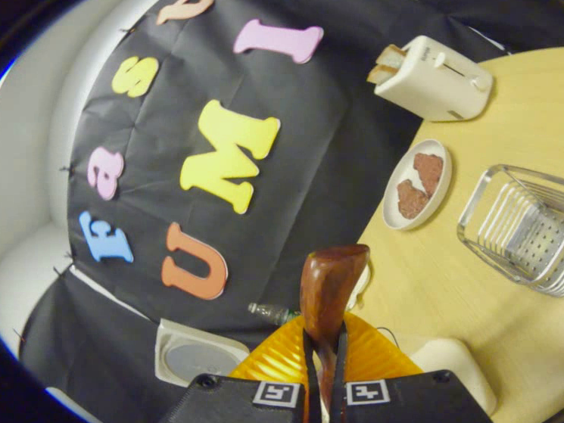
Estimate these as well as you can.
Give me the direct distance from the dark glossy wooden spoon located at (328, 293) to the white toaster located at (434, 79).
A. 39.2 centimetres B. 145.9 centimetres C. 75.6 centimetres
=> A.
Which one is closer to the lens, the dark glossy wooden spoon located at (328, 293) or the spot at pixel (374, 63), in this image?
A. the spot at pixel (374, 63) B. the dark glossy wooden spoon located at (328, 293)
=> B.
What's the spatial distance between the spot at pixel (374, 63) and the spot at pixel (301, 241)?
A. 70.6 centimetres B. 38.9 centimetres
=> A.
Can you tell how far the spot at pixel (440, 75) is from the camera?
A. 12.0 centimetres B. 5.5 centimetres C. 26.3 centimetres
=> C.
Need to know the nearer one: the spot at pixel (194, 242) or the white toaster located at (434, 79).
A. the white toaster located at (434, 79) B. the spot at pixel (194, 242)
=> A.
